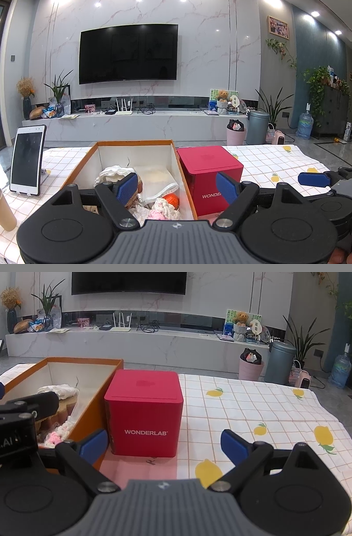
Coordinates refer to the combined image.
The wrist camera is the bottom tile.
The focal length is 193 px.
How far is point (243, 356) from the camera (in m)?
1.40
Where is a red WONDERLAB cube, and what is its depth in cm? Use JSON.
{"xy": [145, 411], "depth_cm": 27.1}
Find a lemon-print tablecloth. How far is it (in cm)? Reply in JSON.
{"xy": [270, 417], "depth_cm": 43.3}
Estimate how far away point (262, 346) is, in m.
1.63
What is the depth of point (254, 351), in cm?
140.1
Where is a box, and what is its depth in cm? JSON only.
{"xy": [89, 407], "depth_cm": 24.6}
